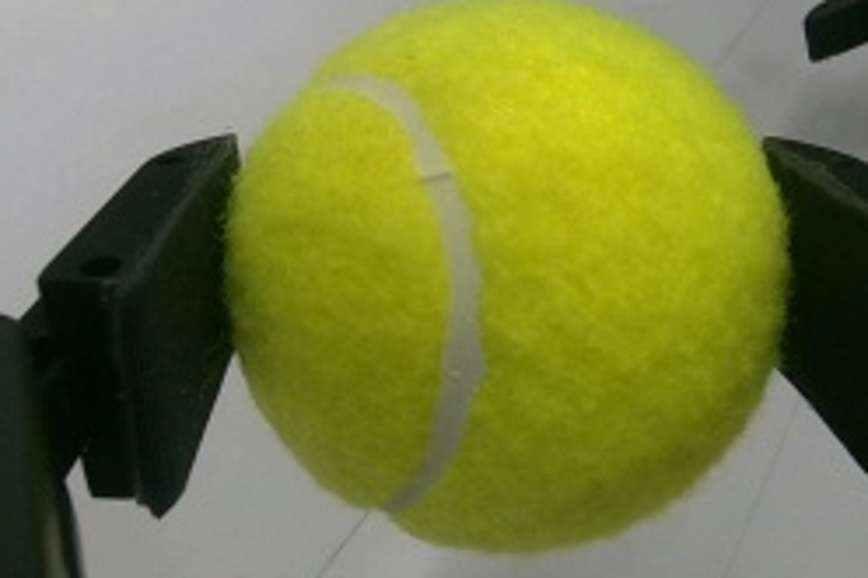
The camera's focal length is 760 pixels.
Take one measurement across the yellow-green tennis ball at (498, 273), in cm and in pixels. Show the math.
Physical span ≈ 7.0 cm
Edges: (229, 273), (785, 273)
Apparent span = 785 - 229 = 556 px
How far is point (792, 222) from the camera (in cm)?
9.9
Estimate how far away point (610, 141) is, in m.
0.084
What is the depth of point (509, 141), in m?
0.082
